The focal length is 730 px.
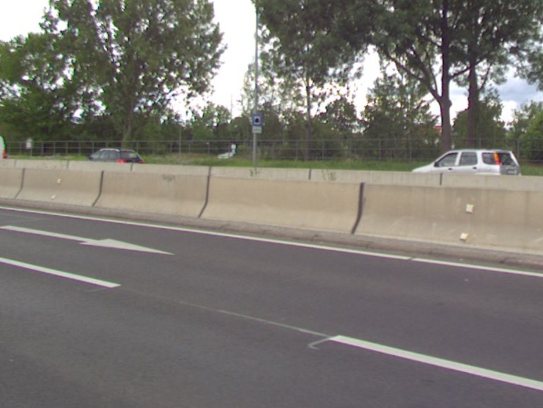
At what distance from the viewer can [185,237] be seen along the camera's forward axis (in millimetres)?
10969

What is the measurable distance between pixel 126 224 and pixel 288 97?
40.7 meters

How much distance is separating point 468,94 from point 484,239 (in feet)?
90.9

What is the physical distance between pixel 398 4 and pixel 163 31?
31387 millimetres

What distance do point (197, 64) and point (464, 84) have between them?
86.1 ft

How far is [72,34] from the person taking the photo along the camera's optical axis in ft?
188

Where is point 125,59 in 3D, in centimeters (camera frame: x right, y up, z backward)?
(-1095, 1069, -5605)

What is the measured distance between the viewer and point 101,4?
54600mm

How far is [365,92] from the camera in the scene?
151ft

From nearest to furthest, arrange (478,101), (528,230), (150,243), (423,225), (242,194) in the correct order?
(528,230), (423,225), (150,243), (242,194), (478,101)

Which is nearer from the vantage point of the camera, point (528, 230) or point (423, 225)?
point (528, 230)

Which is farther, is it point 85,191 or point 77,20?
point 77,20

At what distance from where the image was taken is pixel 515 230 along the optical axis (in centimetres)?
861

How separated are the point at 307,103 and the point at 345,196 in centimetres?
3611

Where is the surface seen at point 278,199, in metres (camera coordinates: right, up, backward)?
(0.13, 0.07, -11.65)

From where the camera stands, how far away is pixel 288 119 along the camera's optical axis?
50953 millimetres

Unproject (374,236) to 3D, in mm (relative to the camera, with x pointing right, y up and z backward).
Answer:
(1395, -426, -9859)

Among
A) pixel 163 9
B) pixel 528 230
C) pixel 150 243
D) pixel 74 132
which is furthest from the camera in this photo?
pixel 74 132

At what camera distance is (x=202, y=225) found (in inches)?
474

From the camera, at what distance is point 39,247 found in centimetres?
1039

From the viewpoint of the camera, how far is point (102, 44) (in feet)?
185

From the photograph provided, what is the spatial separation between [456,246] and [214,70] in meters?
51.3
